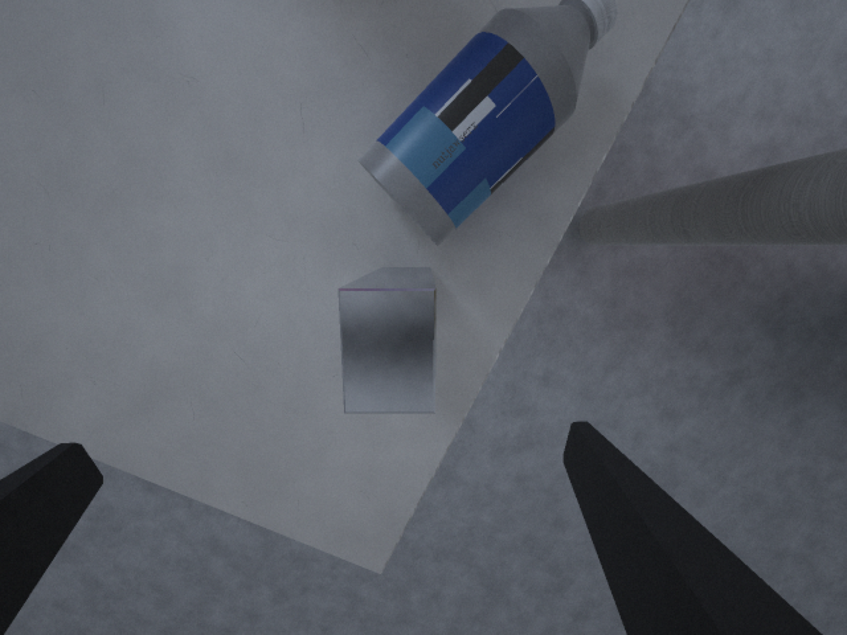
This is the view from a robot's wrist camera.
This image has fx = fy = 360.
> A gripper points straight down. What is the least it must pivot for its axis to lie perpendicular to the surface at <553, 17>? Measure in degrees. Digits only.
39
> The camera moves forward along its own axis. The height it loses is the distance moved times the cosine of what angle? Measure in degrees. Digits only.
11
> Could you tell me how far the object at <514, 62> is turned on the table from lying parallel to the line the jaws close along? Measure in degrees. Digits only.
43
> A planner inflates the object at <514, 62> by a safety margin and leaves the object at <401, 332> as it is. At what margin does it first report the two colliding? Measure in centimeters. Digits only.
1.5
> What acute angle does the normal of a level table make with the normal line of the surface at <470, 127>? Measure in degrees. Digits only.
4
